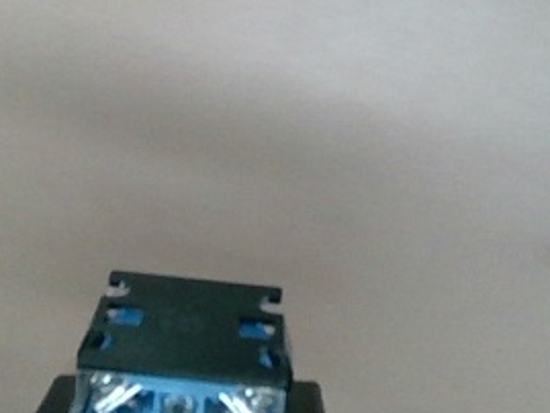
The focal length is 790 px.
<question>I'd like the distance from the camera to pixel (x=456, y=305).</question>
<answer>44.2 centimetres</answer>
<question>How far away from the viewer does pixel (x=227, y=46) sit?</question>
<answer>42.1 centimetres</answer>
<question>What's the distance between pixel (x=97, y=180) and pixel (x=227, y=46)?</question>
<answer>10.5 centimetres</answer>
